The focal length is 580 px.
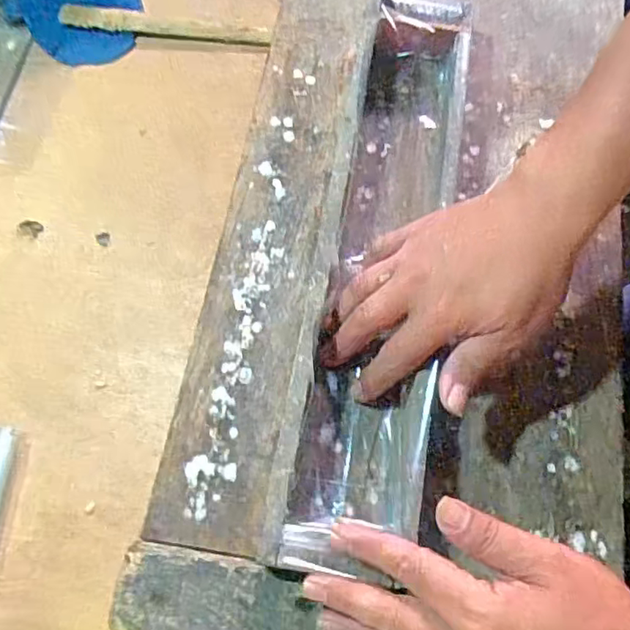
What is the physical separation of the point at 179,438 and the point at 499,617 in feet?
0.697

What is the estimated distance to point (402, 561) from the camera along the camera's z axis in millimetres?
297

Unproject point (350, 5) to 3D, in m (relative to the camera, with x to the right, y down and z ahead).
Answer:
(0.031, -0.266, 0.490)

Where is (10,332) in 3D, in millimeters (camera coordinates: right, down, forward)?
(-241, 14, 461)

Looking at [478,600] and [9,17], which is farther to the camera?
[9,17]

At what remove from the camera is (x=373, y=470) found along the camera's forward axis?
1.219 feet

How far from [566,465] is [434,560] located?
13.1cm

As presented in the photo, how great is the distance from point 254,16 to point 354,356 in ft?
1.206

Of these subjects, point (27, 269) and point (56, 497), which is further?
point (27, 269)

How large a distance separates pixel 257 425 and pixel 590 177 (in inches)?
9.81

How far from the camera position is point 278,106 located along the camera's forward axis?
0.458 m

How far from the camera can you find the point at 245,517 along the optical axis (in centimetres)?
36.0

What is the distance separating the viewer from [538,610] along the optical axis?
0.265 metres

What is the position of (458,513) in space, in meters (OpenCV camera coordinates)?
(0.073, 0.101, 0.294)

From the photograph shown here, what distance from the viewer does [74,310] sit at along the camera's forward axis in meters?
0.465

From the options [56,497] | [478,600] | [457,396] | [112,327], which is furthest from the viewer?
[112,327]

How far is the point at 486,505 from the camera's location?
36.2cm

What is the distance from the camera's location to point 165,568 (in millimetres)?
341

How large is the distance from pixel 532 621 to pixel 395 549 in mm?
71

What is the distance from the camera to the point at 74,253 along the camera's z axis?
0.481 metres

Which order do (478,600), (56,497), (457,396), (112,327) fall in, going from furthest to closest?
(112,327) → (56,497) → (457,396) → (478,600)

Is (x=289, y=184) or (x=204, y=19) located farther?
(x=204, y=19)

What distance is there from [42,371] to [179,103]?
26.4cm
